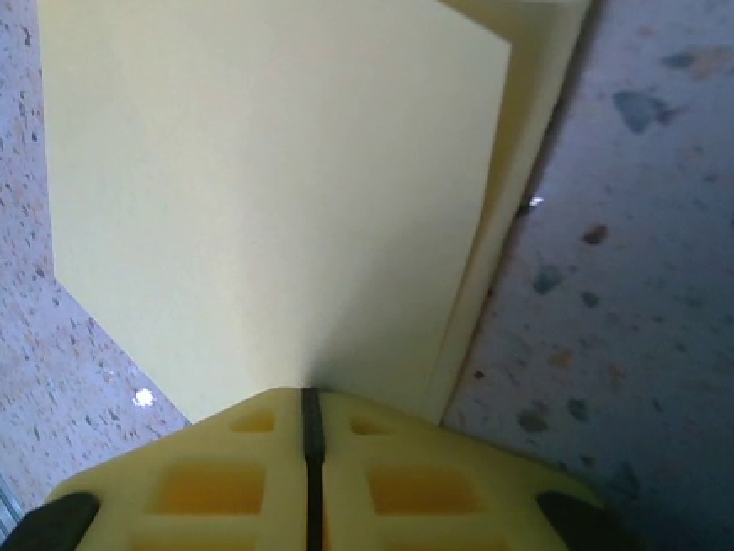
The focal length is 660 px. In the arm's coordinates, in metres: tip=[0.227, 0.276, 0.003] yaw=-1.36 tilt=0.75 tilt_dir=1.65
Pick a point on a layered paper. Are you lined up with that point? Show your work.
Layered paper: pixel (271, 189)
Where the gripper would land, going straight down: (320, 420)
Gap right in the image ≈ -0.008 m
Gap up in the image ≈ 0.033 m
Image right, in the arm's axes = (cos(yaw), sin(yaw)) = (cos(-1.36), sin(-1.36)) = (0.209, -0.978)
Image up, in the arm's axes = (-sin(yaw), cos(yaw)) = (0.978, 0.209)
Move = gap right × image right + gap up × image up = -0.008 × (0.209, -0.978) + 0.033 × (0.978, 0.209) = (0.031, 0.015) m
Target = tip + move = (0.227, 0.276) + (0.031, 0.015) = (0.258, 0.291) m
Distance to move = √(0.031² + 0.015²) = 0.034 m
Lined up (within 0.02 m)? 0.034 ≥ 0.02, so no
